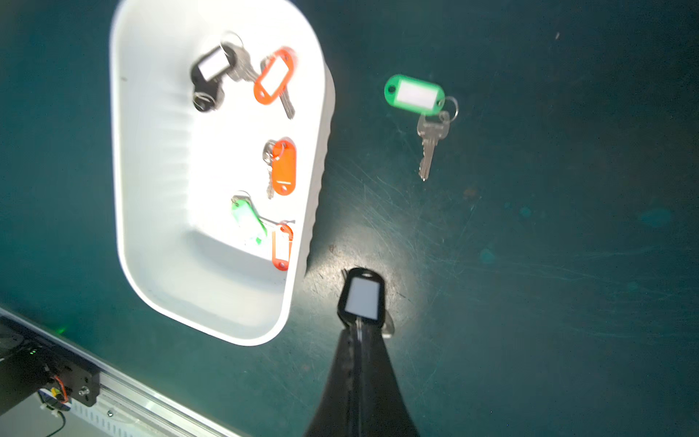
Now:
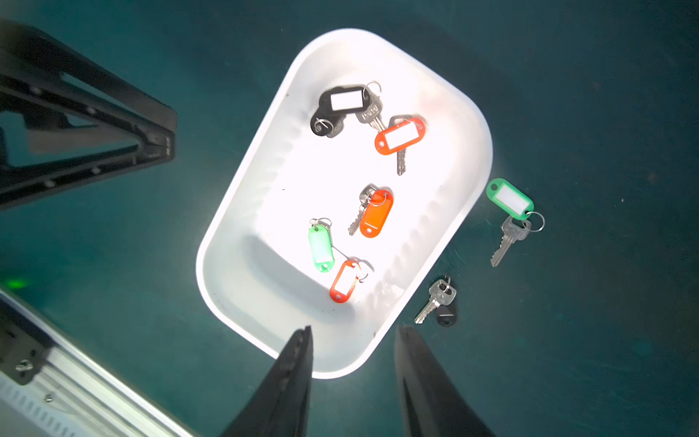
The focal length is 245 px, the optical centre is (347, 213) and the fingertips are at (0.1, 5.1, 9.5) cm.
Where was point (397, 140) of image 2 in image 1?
[273, 83]
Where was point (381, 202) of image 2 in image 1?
[281, 155]
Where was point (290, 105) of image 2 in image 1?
[145, 90]
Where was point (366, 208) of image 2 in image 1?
[272, 166]
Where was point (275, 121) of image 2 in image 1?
[127, 110]
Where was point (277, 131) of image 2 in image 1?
[146, 121]
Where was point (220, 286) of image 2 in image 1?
[156, 282]
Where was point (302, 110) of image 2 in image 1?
[173, 93]
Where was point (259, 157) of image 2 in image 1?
[132, 152]
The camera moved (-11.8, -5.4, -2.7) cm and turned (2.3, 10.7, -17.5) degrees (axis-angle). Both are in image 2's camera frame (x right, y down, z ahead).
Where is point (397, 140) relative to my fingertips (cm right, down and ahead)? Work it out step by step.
Match in image 1: (273, 83)
Lens distortion: small
With the camera's turn undone = (273, 83) rotated by (-2.3, -10.7, 17.5) degrees = (267, 64)
Parallax in x = 267 − 397 = -130 px
Pixels from centre = 267 − 347 = -80 px
Depth = (focal length × move right − pixels from centre × move ahead) ÷ parallax = (245 × (-11.8) − (-80) × (-2.7)) ÷ (-130) = (-2891 − 216) ÷ (-130) = -3107 ÷ (-130) = 23.9 cm
Right of the camera ≈ 4.9 cm
Down from the camera ≈ -6.6 cm
From the fingertips = (right, down, depth) − fingertips = (4.9, -6.6, 23.9) − (0.1, 5.1, 9.5) = (4.8, -11.7, 14.4) cm
Between the fingers? no
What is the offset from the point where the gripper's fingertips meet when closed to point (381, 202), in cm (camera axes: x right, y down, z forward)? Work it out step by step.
Match in image 1: (281, 155)
Lens distortion: small
With the camera's turn undone = (281, 155) rotated by (-2.3, -10.7, 17.5) degrees = (251, 137)
Parallax in x = 251 − 381 = -130 px
Pixels from centre = 251 − 347 = -96 px
Depth = (focal length × move right − pixels from centre × move ahead) ÷ parallax = (245 × (-11.8) − (-96) × (-2.7)) ÷ (-130) = (-2891 − 259.2) ÷ (-130) = -3150.2 ÷ (-130) = 24.2 cm
Right of the camera = (x − centre x) × depth ÷ focal length = (381 − 347) × 24.2 ÷ 245 = 3.4 cm
Down from the camera = (y − centre y) × depth ÷ focal length = (202 − 213) × 24.2 ÷ 245 = -1.1 cm
From the fingertips = (right, down, depth) − fingertips = (3.4, -1.1, 24.2) − (0.1, 5.1, 9.5) = (3.3, -6.2, 14.7) cm
Between the fingers? no
